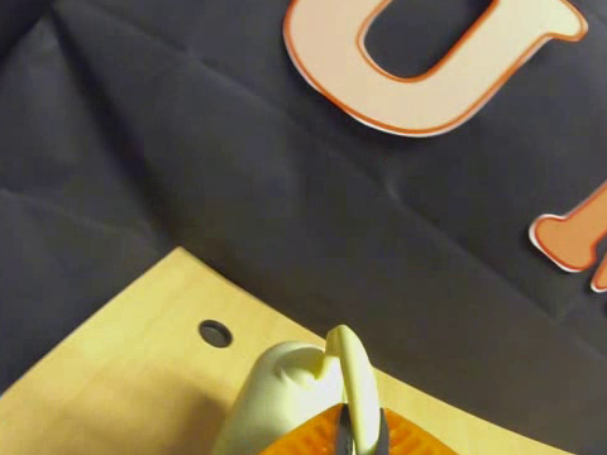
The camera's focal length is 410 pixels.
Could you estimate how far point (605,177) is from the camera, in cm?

approx. 45.5 cm

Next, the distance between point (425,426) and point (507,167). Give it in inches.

approx. 22.9 in

